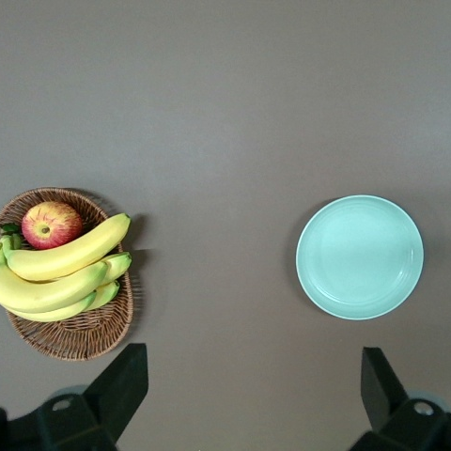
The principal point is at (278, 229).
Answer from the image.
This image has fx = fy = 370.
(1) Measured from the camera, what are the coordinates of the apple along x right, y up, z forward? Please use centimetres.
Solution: (-32.2, 0.6, 51.3)
